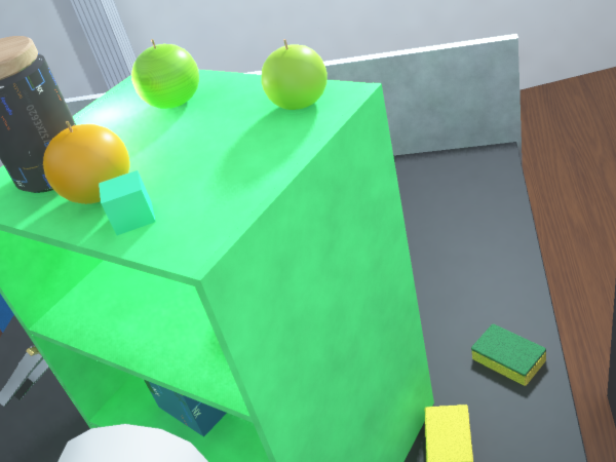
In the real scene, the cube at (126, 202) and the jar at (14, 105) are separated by 0.147 m, point to point.
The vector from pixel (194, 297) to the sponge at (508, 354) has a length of 0.512 m.
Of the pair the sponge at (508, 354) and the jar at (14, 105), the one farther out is the sponge.
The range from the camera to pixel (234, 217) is 0.581 m.
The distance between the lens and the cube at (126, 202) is 0.583 m.
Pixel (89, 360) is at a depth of 0.890 m.
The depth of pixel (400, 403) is 0.920 m.
